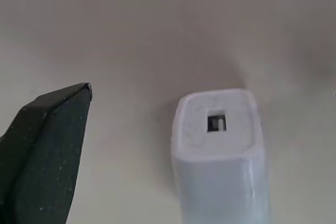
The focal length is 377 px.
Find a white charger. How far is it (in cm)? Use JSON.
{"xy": [216, 163], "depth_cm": 8.5}
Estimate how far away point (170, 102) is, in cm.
11.0
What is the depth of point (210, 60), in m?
0.10
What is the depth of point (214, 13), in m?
0.10
